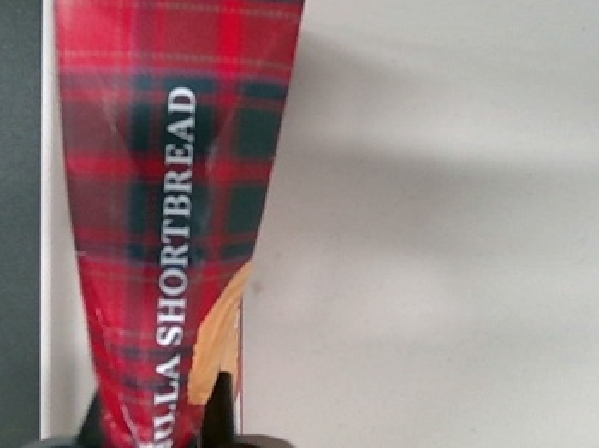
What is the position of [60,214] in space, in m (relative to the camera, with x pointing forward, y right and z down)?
(0.200, -0.075, -0.003)

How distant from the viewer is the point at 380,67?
0.707 feet

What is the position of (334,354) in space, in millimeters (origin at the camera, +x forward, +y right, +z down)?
(230, 11, 44)

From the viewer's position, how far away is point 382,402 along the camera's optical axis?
238 millimetres

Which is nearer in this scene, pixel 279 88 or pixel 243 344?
pixel 279 88

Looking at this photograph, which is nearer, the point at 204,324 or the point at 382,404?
the point at 204,324

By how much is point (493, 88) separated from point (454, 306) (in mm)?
75

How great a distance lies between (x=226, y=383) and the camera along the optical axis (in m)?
0.149

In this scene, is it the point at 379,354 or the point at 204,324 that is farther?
the point at 379,354

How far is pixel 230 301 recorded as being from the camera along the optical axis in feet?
0.362

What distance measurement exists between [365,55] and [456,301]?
0.293ft

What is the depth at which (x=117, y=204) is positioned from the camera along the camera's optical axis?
0.100 meters

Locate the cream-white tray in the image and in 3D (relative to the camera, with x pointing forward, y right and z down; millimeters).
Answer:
[480, 113], at (227, 59, -37)

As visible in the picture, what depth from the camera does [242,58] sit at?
0.329 feet

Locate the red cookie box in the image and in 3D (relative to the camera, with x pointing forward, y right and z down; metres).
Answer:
(171,149), at (0.099, -0.020, -0.011)

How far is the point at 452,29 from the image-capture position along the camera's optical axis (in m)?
0.219

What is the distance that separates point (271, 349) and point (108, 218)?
13.3cm

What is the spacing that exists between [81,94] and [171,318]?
3.8 cm

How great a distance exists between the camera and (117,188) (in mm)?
100
